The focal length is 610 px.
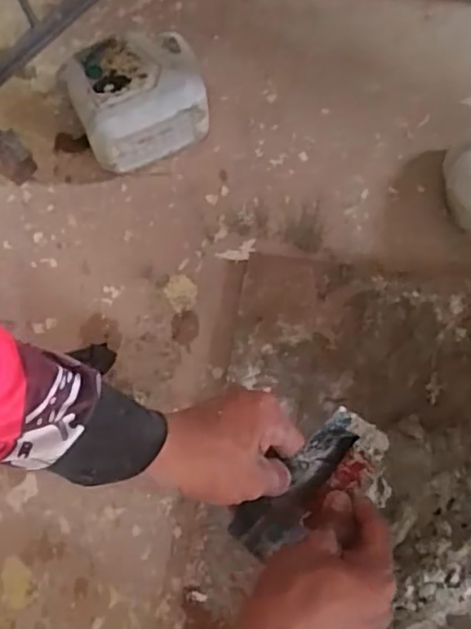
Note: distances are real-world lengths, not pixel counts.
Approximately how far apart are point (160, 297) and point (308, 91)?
0.36 m

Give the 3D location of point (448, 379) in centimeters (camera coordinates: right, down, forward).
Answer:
(23.5, 7.2, 66.8)

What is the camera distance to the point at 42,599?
0.61 m

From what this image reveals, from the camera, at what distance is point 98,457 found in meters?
0.35

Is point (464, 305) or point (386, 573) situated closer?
point (386, 573)

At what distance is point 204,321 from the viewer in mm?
724

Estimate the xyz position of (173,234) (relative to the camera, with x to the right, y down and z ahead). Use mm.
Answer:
(-77, -100, 774)

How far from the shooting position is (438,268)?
73.7 centimetres

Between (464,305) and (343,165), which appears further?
(343,165)

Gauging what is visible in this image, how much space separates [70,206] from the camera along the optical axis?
0.80 meters

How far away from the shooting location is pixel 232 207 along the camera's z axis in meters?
0.79

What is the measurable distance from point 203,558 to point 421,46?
0.76 m

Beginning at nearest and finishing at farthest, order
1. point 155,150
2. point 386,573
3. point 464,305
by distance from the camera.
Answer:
point 386,573, point 464,305, point 155,150

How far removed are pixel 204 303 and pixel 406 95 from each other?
0.42 m

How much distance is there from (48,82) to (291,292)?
0.46 m

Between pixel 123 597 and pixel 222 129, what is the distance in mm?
588

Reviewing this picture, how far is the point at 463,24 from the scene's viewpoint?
919 millimetres

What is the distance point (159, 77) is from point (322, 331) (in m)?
0.36

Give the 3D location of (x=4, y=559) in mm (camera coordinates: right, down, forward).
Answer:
(-240, 254, 625)

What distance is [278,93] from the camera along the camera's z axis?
0.87m

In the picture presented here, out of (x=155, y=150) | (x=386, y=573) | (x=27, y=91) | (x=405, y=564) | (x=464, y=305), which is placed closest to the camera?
(x=386, y=573)

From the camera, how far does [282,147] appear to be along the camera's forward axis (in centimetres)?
82.8

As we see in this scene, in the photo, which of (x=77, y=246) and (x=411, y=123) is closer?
(x=77, y=246)
